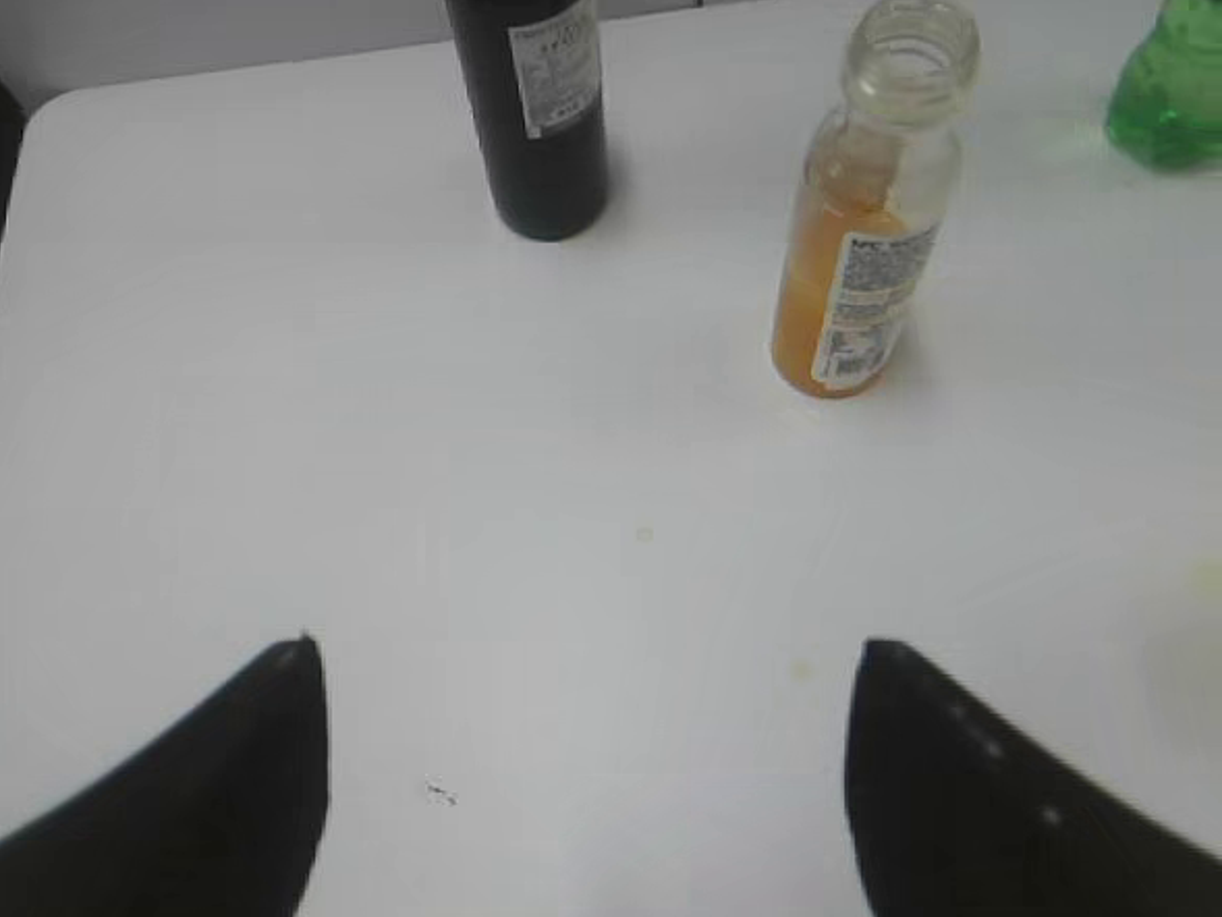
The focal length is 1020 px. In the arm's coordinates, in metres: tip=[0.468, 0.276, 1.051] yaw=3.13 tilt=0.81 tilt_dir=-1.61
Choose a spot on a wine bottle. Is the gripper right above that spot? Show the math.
Wine bottle: at (528, 30)
Going straight down, the gripper lands at: (547, 870)
Offset right in the picture ≈ -0.015 m
Offset up in the picture ≈ 0.286 m
Picture right, in the arm's axes = (cos(yaw), sin(yaw)) = (cos(3.13), sin(3.13)) = (-1.000, 0.012)
Picture up, in the arm's axes = (-sin(yaw), cos(yaw)) = (-0.012, -1.000)
Move = offset right × picture right + offset up × picture up = -0.015 × (-1.000, 0.012) + 0.286 × (-0.012, -1.000) = (0.012, -0.286) m
New position = tip + move = (0.468, 0.276) + (0.012, -0.286) = (0.480, -0.010) m
Length of the move = √(0.012² + (-0.286)²) = 0.286 m
Lined up (within 0.02 m)? 0.286 ≥ 0.02, so no
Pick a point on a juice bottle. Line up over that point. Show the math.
Juice bottle: at (882, 158)
Going straight down, the gripper lands at: (547, 870)
Offset right in the picture ≈ 0.097 m
Offset up in the picture ≈ 0.195 m
Picture right, in the arm's axes = (cos(yaw), sin(yaw)) = (cos(3.13), sin(3.13)) = (-1.000, 0.012)
Picture up, in the arm's axes = (-sin(yaw), cos(yaw)) = (-0.012, -1.000)
Move = offset right × picture right + offset up × picture up = 0.097 × (-1.000, 0.012) + 0.195 × (-0.012, -1.000) = (-0.099, -0.194) m
New position = tip + move = (0.468, 0.276) + (-0.099, -0.194) = (0.369, 0.082) m
Length of the move = √((-0.099)² + (-0.194)²) = 0.218 m
Lined up to begin with (within 0.02 m)? 0.218 ≥ 0.02, so no
